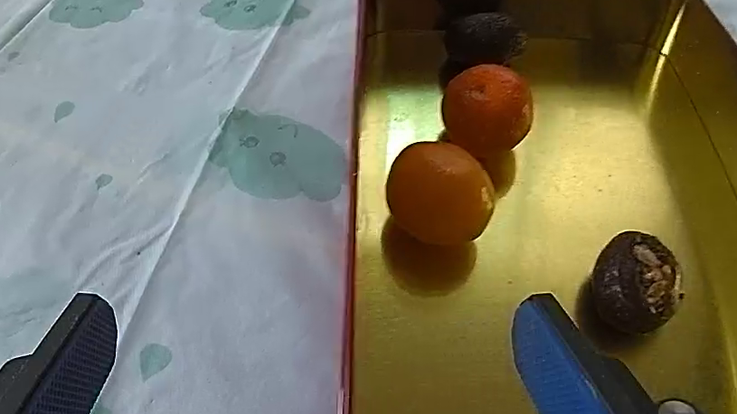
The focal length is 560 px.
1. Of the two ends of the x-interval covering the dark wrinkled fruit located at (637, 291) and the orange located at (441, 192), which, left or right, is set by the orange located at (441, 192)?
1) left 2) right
1
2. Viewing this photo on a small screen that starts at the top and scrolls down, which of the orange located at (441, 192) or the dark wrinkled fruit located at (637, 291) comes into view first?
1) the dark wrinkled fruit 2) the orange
2
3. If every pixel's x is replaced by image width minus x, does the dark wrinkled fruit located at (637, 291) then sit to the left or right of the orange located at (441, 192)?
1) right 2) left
2
